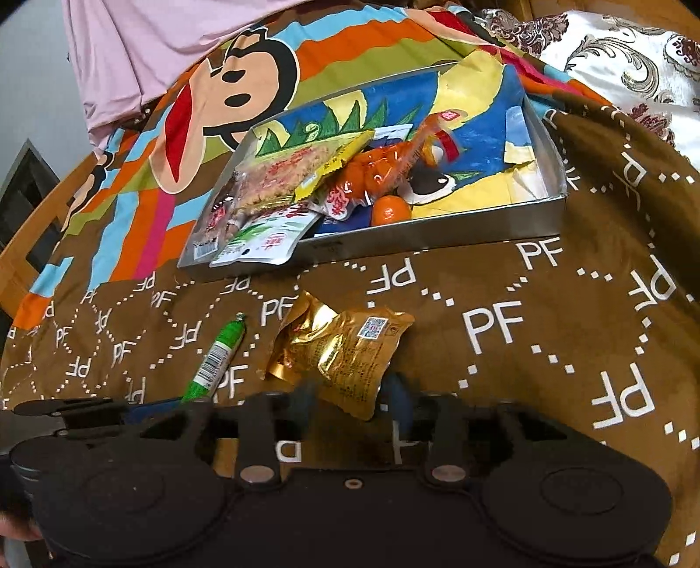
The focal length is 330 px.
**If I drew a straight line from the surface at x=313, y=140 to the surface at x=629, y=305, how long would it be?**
14.9 in

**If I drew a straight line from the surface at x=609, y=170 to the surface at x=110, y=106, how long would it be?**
39.5 in

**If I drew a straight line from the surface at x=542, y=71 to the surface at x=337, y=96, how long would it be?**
10.3 in

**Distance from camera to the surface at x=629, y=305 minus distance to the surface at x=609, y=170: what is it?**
-0.8 in

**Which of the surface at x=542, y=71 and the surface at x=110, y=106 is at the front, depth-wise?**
the surface at x=542, y=71

